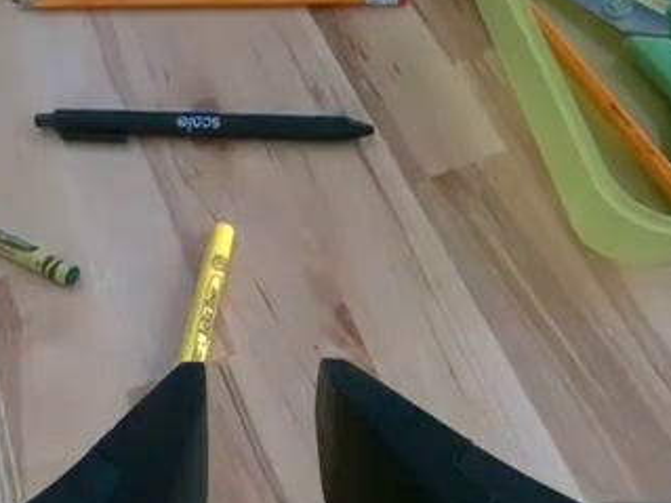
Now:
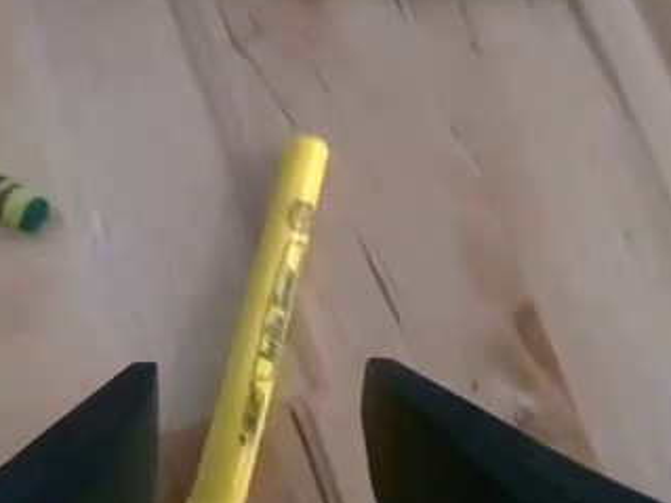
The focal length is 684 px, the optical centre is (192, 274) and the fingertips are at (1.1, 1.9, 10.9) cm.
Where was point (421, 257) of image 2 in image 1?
[285, 283]
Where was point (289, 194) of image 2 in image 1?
[212, 251]
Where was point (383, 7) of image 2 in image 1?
[263, 160]
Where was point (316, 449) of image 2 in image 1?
[232, 384]
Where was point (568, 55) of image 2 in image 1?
[359, 181]
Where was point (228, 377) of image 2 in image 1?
[182, 348]
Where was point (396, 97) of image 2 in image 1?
[270, 204]
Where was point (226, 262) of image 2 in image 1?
[180, 291]
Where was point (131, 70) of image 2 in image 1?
[127, 196]
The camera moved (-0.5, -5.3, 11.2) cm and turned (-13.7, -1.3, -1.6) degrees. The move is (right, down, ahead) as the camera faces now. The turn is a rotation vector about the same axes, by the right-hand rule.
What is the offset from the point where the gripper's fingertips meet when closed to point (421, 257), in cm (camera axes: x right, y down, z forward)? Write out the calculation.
In image 1: (285, 283)
Lens distortion: small
With the camera's turn undone = (285, 283) rotated by (13.7, 1.3, 1.6) degrees = (306, 119)
Disparity in y = 119 - 257 = -138 px
Pixels from centre = 119 - 274 = -155 px
Depth = (focal length * move down - pixels from centre * move ahead) / disparity = (684 * (-5.3) - (-155) * 11.2) / (-138) = (-3625.2 - (-1736)) / (-138) = -1889.2 / (-138) = 13.7 cm
Right of the camera = (x - centre x) * depth / focal length = (421 - 192) * 13.7 / 684 = 4.6 cm
Down from the camera = (y - centre y) * depth / focal length = (257 - 274) * 13.7 / 684 = -0.3 cm
Offset = (right, down, depth) - fingertips = (4.6, -0.3, 13.7) - (1.1, 1.9, 10.9) = (3.5, -2.2, 2.8) cm
Between the fingers? no
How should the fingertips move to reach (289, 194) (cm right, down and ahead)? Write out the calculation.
In image 1: (212, 251)
Lens distortion: small
With the camera's turn undone = (212, 251) rotated by (13.7, 1.3, 1.6) degrees = (232, 83)
Disparity in y = 83 - 194 = -111 px
Pixels from centre = 83 - 274 = -191 px
Depth = (focal length * move down - pixels from centre * move ahead) / disparity = (684 * (-5.3) - (-191) * 11.2) / (-111) = (-3625.2 - (-2139.2)) / (-111) = -1486 / (-111) = 13.4 cm
Right of the camera = (x - centre x) * depth / focal length = (289 - 192) * 13.4 / 684 = 1.9 cm
Down from the camera = (y - centre y) * depth / focal length = (194 - 274) * 13.4 / 684 = -1.6 cm
Offset = (right, down, depth) - fingertips = (1.9, -1.6, 13.4) - (1.1, 1.9, 10.9) = (0.8, -3.5, 2.5) cm
Between the fingers? no
